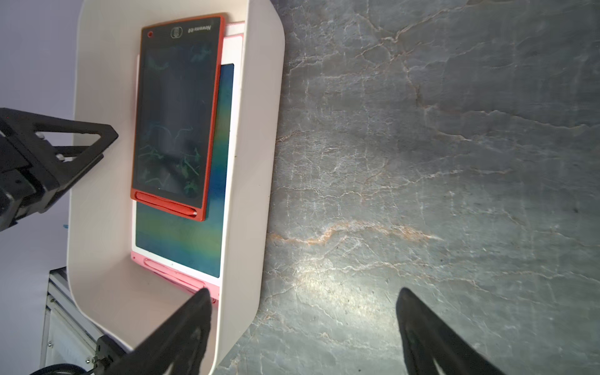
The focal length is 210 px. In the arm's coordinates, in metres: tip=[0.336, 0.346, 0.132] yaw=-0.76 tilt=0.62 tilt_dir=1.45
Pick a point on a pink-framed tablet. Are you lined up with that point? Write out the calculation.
Pink-framed tablet: at (175, 275)
Going straight down, the gripper lands at: (350, 240)
Error right in the image ≈ -0.226 m
Error up in the image ≈ -0.061 m
Image right, in the arm's axes = (cos(yaw), sin(yaw)) = (cos(-0.76), sin(-0.76)) = (0.725, -0.689)
Image up, in the arm's axes = (-sin(yaw), cos(yaw)) = (0.689, 0.725)
Move = error right × image right + error up × image up = -0.226 × (0.725, -0.689) + (-0.061) × (0.689, 0.725) = (-0.206, 0.111) m
New position = tip + move = (0.336, 0.346) + (-0.206, 0.111) = (0.130, 0.457) m
Distance to move = √((-0.206)² + 0.111²) = 0.234 m
Lined up (within 0.02 m)? 0.234 ≥ 0.02, so no
